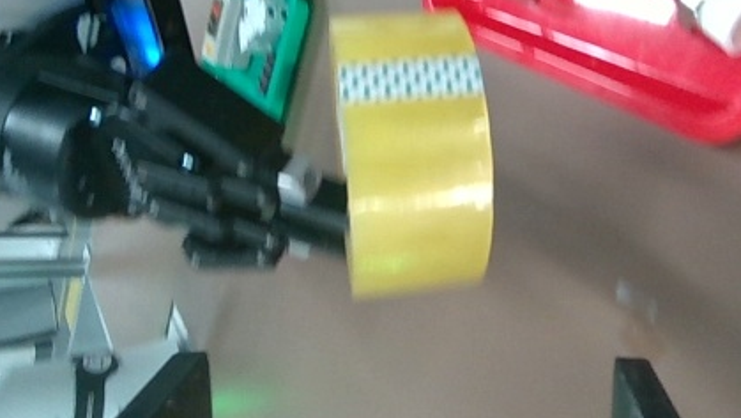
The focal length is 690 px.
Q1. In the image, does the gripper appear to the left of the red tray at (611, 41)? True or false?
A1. True.

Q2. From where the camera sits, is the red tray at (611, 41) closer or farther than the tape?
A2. farther

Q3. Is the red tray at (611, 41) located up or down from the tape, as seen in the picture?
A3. up

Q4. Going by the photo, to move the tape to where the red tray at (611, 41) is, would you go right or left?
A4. right

